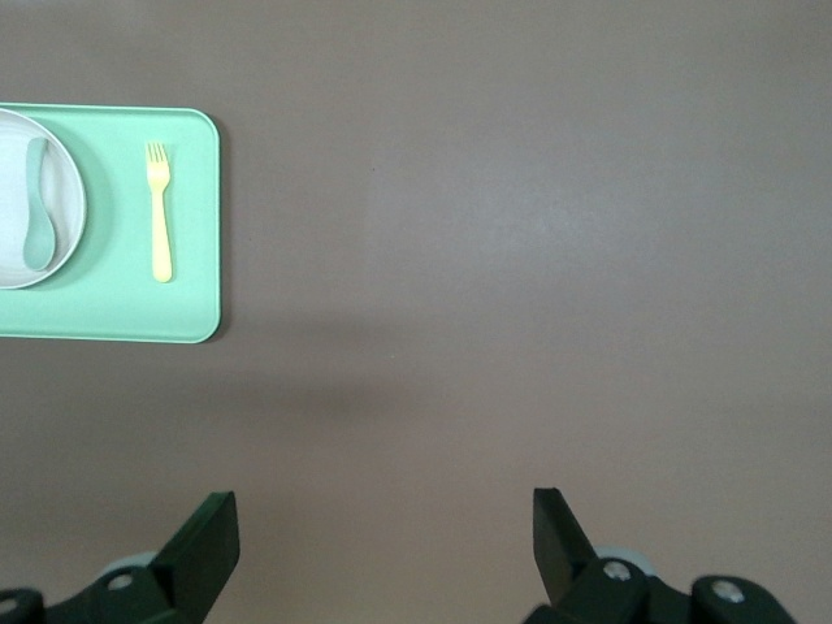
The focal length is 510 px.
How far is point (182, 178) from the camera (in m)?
0.572
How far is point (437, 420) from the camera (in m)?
0.596
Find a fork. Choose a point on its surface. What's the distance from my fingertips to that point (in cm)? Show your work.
Where the fingertips would meet: at (386, 497), depth: about 16.4 cm
Fork: at (154, 150), depth: about 56.9 cm
Forward = object depth - fingertip depth = 56.9 - 16.4 = 40.5 cm
Right of the fingertips: about -29.2 cm
Down from the fingertips: about -24.7 cm
Distance = sqrt(forward^2 + right^2 + down^2) = sqrt(40.5^2 + (-29.2)^2 + (-24.7)^2) = 55.7 cm
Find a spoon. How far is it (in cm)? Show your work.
Pixel: (39, 246)
Edges: (39, 138), (39, 269)
Size in the image = 269 - 138 = 131 px
Real size: about 14.9 cm
Distance from the camera = focal length * real size / size in the image = 510 * 14.9 / 131 = 58.0 cm
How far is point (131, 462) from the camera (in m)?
0.610
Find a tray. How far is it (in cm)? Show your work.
Pixel: (105, 295)
Edges: (110, 107), (110, 339)
Size in the image = 339 - 107 = 232 px
Real size: about 26.8 cm
Distance from the camera = focal length * real size / size in the image = 510 * 26.8 / 232 = 58.9 cm
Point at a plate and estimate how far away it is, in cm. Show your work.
Pixel: (61, 185)
Edges: (42, 126), (42, 280)
Size in the image = 280 - 126 = 154 px
Real size: about 17.4 cm
Distance from the camera = focal length * real size / size in the image = 510 * 17.4 / 154 = 57.6 cm
